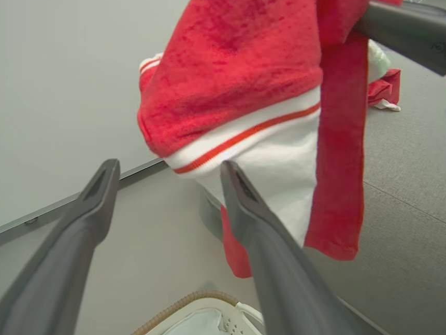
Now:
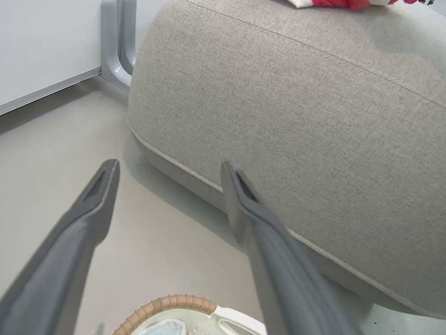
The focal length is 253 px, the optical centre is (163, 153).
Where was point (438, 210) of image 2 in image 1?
[395, 262]
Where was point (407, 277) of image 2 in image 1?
[395, 317]
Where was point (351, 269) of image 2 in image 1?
[357, 309]
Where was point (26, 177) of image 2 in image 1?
[133, 220]
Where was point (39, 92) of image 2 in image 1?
[144, 166]
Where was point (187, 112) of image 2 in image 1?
hidden
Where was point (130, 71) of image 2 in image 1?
hidden
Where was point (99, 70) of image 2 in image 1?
hidden
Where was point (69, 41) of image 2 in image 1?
hidden
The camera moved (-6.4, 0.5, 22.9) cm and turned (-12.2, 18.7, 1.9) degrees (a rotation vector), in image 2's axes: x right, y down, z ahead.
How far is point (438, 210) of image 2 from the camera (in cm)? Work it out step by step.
Same point in image 1: (395, 262)
Lens distortion: too large to triangulate
Depth ≈ 23.3 cm
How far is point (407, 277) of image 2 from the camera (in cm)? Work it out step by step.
Same point in image 1: (395, 317)
Lens distortion: too large to triangulate
Depth ≈ 28.0 cm
